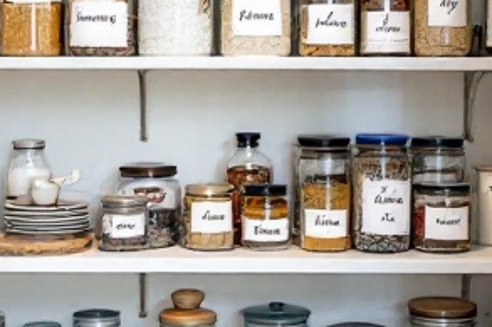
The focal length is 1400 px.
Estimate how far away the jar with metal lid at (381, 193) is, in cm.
258.0
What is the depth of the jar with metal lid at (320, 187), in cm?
257.8
